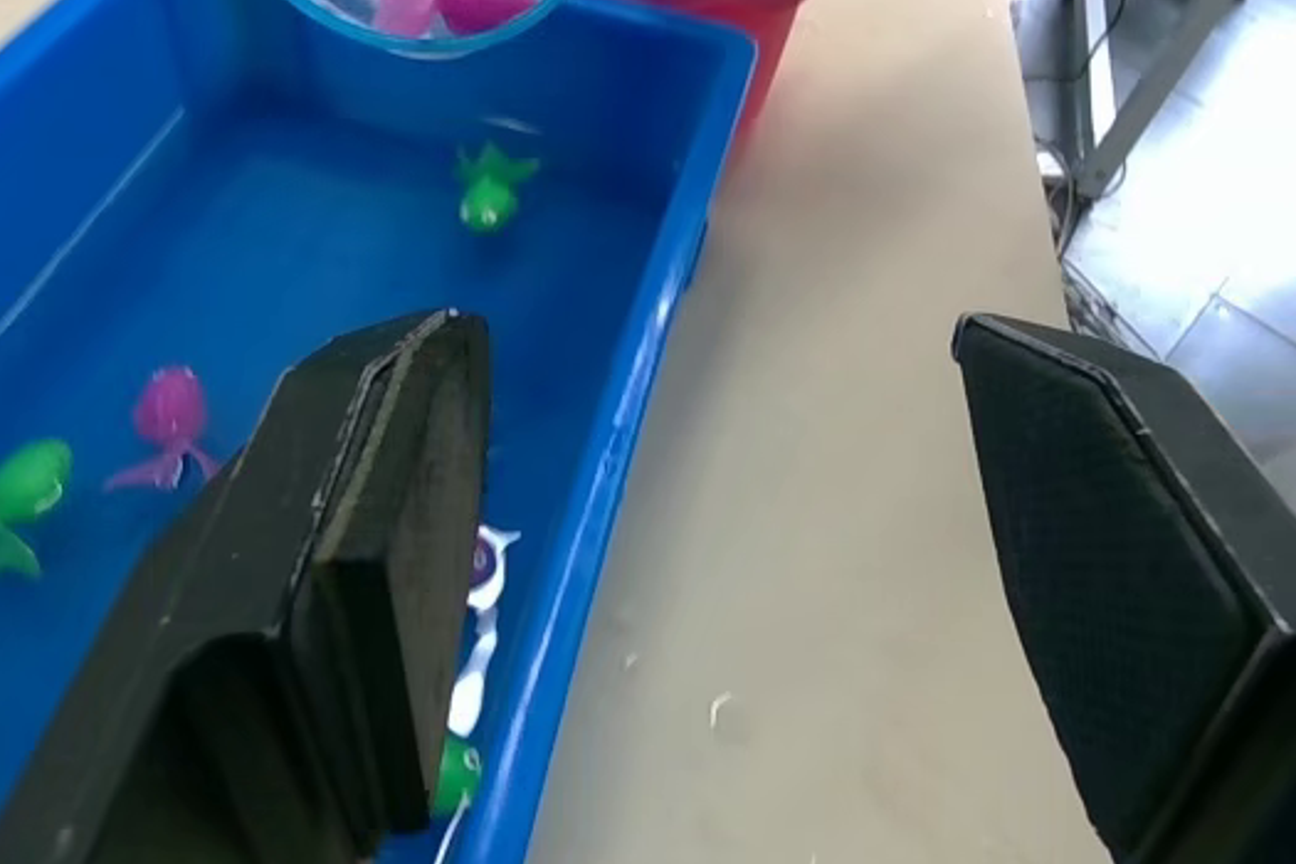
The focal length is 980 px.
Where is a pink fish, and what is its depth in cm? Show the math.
Position in the image: (169, 413)
Opposite edges: (160, 371), (160, 487)
Size in the image = 487 − 371 = 116 px
Physical size ≈ 3.2 cm
Distance = focal length × physical size / size in the image = 980 × 3.2 / 116 = 27.0 cm
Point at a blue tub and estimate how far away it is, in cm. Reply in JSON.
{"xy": [181, 174], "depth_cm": 31.3}
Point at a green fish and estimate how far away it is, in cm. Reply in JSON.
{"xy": [28, 482], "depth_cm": 24.3}
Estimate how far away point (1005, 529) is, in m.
0.09
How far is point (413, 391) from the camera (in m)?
0.07
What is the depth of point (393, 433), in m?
0.07
